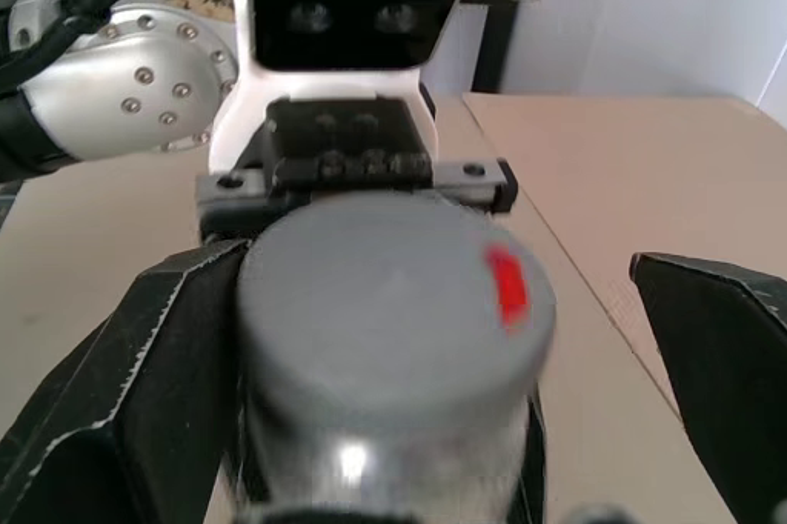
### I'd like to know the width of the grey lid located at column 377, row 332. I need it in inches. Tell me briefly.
Just about 1.8 inches.

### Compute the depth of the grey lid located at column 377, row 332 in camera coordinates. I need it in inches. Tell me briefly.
It's 3.2 inches away.

